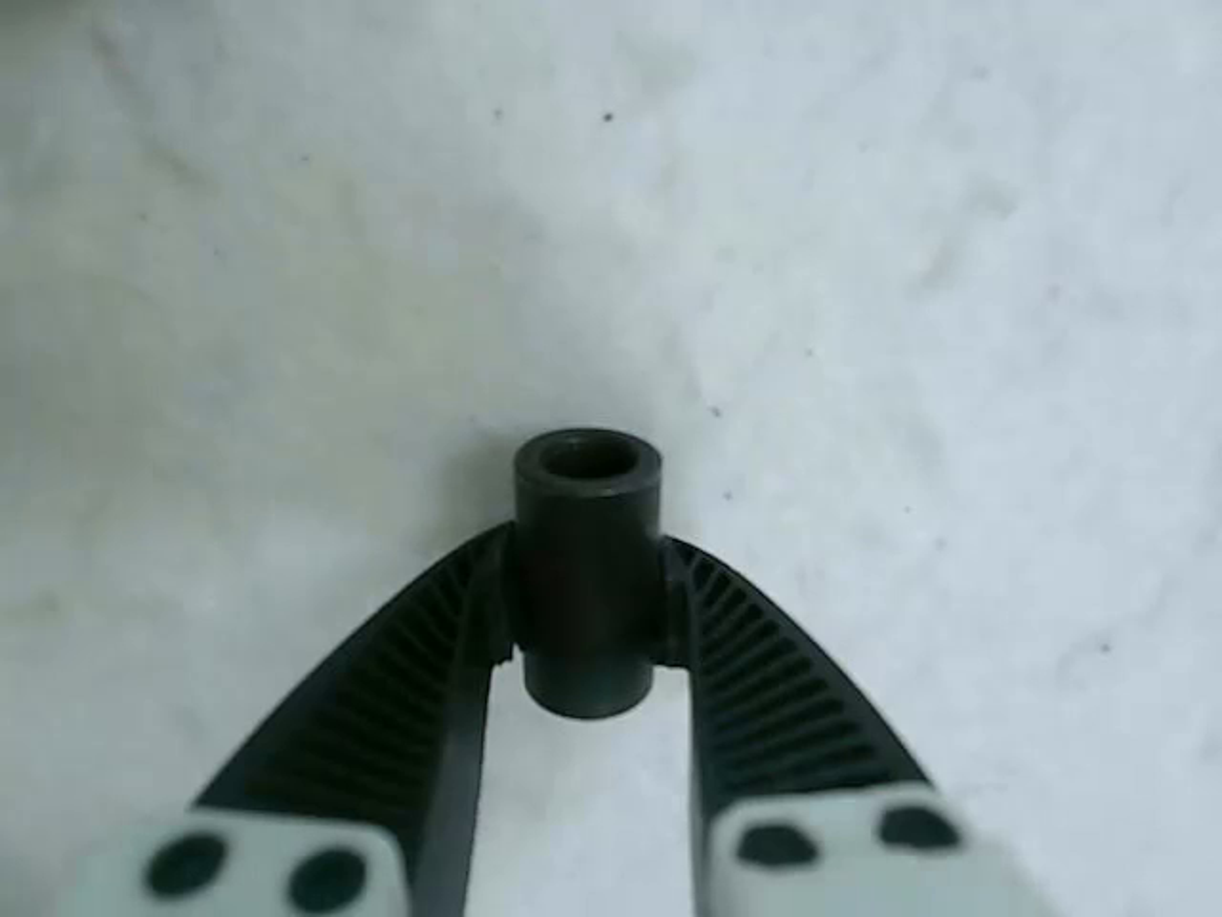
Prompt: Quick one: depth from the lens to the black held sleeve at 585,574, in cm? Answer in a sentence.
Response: Relative to the camera, the black held sleeve at 585,574 sits at a depth of 11.1 cm.

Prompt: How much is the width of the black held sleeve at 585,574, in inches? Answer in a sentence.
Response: Edge to edge, the black held sleeve at 585,574 spans 0.7 in.

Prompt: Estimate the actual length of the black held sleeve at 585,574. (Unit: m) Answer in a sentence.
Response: End to end, the black held sleeve at 585,574 spans about 0.040 m.

